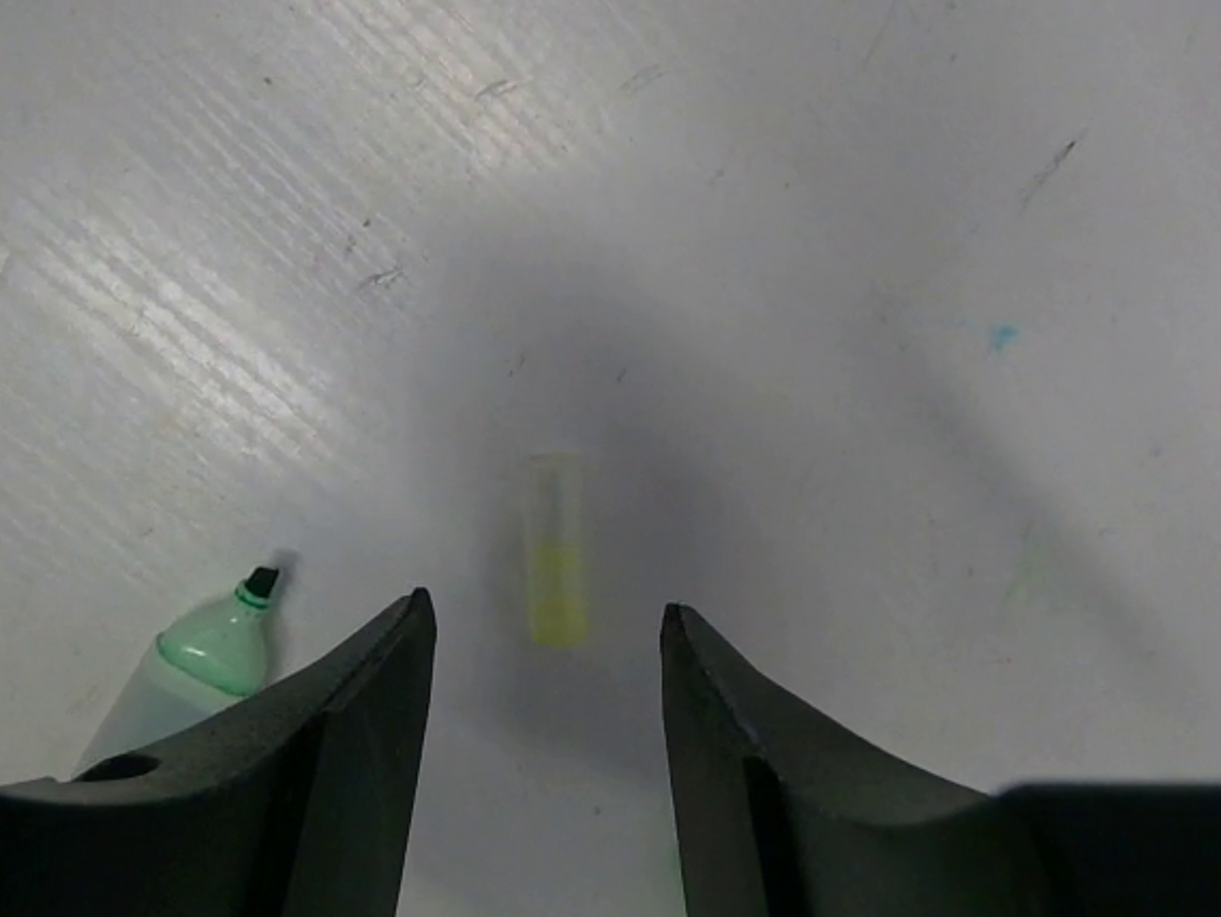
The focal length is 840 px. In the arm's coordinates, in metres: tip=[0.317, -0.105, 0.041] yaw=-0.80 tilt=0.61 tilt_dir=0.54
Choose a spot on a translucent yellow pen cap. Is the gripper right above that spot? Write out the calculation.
Translucent yellow pen cap: pixel (553, 519)
Spot straight below the gripper: (532, 561)
Gap right in the picture ≈ 0.005 m
Gap up in the picture ≈ 0.009 m
Picture right, in the arm's axes = (cos(yaw), sin(yaw)) = (cos(-0.80), sin(-0.80)) = (0.697, -0.717)
Picture up, in the arm's axes = (-sin(yaw), cos(yaw)) = (0.717, 0.697)
Move = gap right · picture right + gap up · picture up = 0.005 · (0.697, -0.717) + 0.009 · (0.717, 0.697) = (0.010, 0.003) m
New position = tip + move = (0.317, -0.105) + (0.010, 0.003) = (0.327, -0.102) m
Distance to move = √(0.010² + 0.003²) = 0.010 m
Lined up (within 0.02 m)? 0.010 < 0.02, so yes
